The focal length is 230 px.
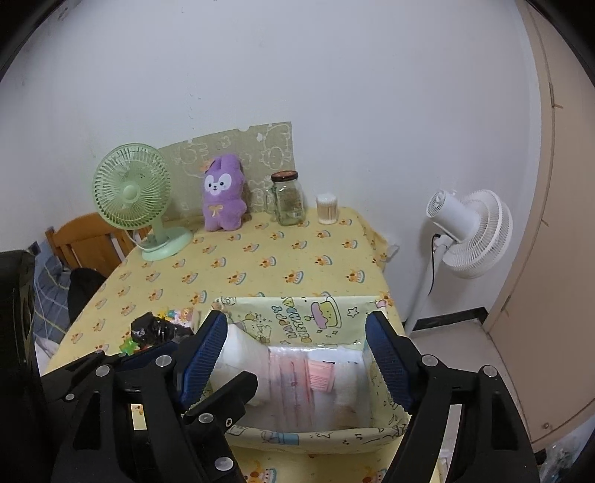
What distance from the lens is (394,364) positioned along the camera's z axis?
79 mm

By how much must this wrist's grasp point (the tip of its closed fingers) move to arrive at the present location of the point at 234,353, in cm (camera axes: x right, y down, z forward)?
(-6.6, 7.0, 9.6)

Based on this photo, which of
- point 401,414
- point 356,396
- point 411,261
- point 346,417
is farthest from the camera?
point 411,261

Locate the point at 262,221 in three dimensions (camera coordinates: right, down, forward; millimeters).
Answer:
(-99, -100, 673)

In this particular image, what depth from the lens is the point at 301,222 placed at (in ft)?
2.103

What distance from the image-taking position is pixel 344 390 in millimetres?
229

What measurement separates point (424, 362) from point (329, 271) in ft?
1.224

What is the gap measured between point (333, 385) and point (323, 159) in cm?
59.4

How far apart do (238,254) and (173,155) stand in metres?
0.430

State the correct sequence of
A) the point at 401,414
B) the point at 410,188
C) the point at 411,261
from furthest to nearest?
the point at 411,261, the point at 410,188, the point at 401,414

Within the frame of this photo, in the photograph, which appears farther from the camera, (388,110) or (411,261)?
(411,261)

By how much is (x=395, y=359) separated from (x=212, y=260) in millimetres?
505

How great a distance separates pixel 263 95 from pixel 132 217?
18.93 inches

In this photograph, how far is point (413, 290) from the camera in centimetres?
90.5

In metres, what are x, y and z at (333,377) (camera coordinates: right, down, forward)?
(0.046, 0.147, 0.243)

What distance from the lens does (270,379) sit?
0.245 meters

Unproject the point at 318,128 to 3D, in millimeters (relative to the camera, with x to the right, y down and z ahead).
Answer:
(67, -364, 586)

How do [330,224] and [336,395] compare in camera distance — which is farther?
[330,224]

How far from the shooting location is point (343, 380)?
0.794ft

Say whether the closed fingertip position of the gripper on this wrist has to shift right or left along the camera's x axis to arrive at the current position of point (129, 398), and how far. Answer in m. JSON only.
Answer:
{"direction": "left", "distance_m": 0.064}

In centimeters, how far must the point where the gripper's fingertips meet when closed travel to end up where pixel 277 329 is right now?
15.2

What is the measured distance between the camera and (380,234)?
0.761 meters

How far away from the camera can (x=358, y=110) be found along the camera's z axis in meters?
0.548

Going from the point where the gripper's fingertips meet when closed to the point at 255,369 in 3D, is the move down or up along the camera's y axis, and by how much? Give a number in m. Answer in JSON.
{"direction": "down", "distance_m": 0.091}

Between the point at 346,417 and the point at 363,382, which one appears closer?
the point at 346,417

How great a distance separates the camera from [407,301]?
93.8 cm

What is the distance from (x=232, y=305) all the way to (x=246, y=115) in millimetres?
561
